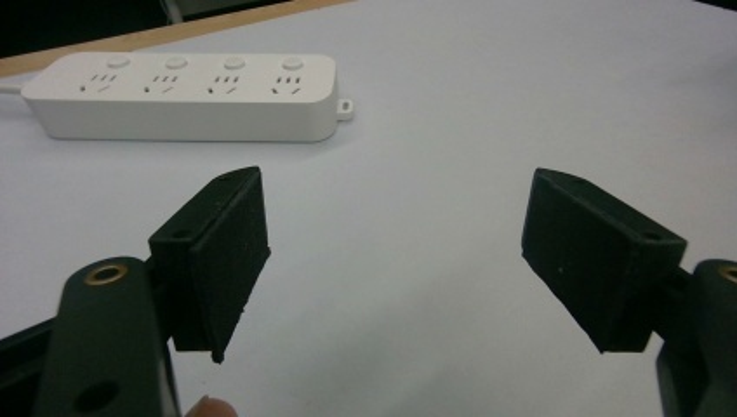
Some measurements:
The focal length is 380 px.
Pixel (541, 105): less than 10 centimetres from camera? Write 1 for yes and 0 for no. 0
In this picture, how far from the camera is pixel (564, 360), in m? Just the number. 0.158
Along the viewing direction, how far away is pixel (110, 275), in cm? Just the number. 7.3
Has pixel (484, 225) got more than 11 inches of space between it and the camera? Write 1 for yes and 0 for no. 0
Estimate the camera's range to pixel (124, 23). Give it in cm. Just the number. 144.1
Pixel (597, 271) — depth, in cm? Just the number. 8.2
